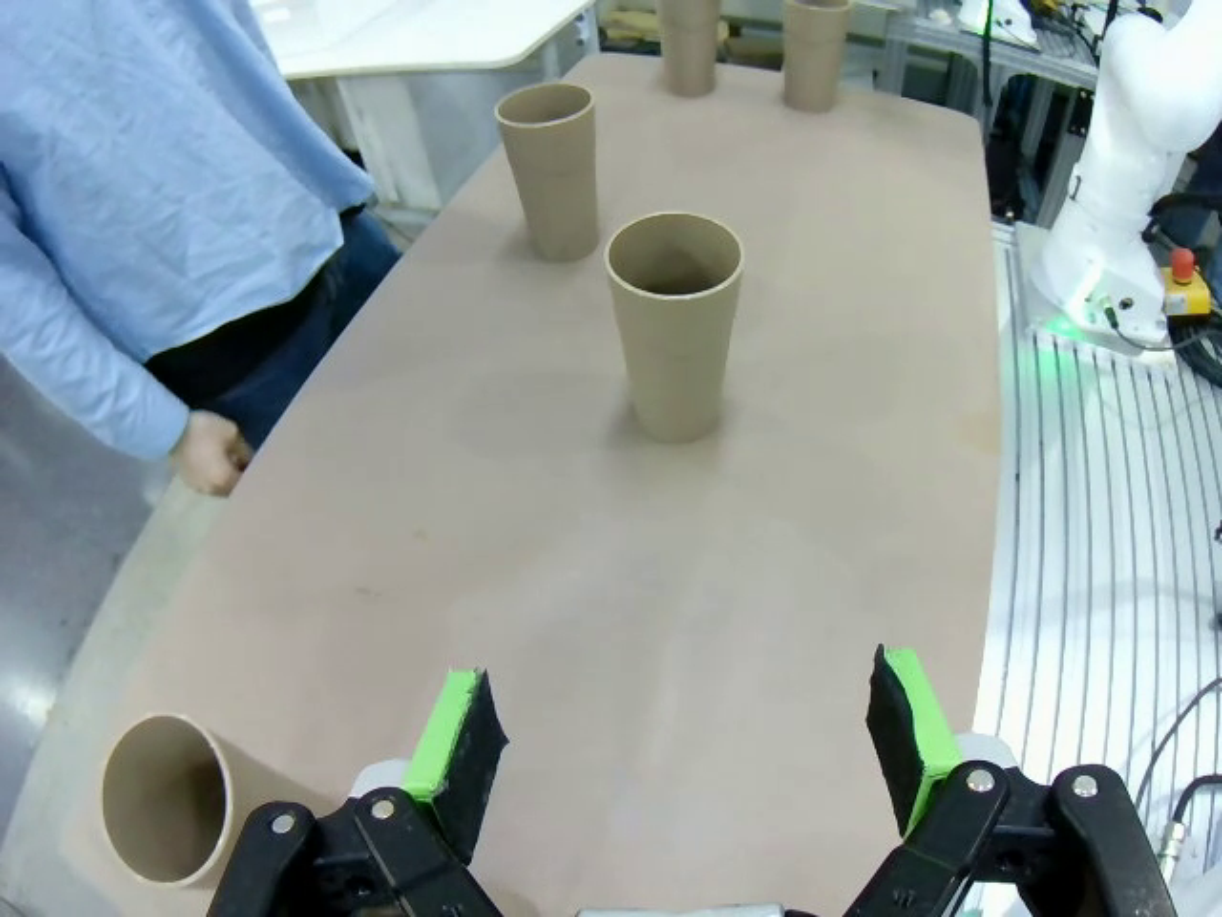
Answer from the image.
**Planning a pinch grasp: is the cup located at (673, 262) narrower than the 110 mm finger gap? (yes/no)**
yes

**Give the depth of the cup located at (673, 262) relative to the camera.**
468 mm

